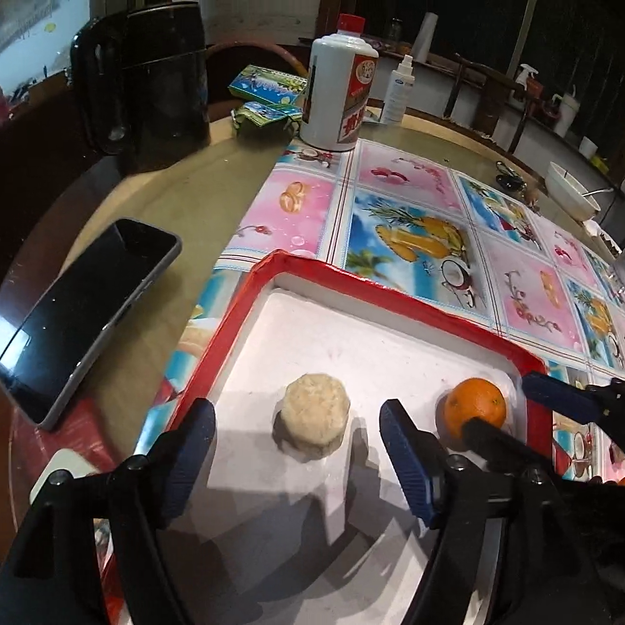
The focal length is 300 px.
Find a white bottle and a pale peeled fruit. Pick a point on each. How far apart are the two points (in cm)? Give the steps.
White bottle: at (339, 86), depth ≈ 24.6 cm
Pale peeled fruit: at (312, 417), depth ≈ 11.2 cm
Difference in the image plane ≈ 30.0 cm
Depth difference = 24.6 − 11.2 = 13.4 cm
Total distance = √(difference in the image plane² + depth difference²) = √(30.0² + 13.4²) = 32.9 cm
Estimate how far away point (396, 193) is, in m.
0.28
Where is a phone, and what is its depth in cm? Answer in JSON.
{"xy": [84, 317], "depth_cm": 15.5}
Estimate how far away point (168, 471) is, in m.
0.07
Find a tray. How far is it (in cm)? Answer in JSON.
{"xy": [223, 331], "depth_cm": 13.7}
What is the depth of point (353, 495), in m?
0.13
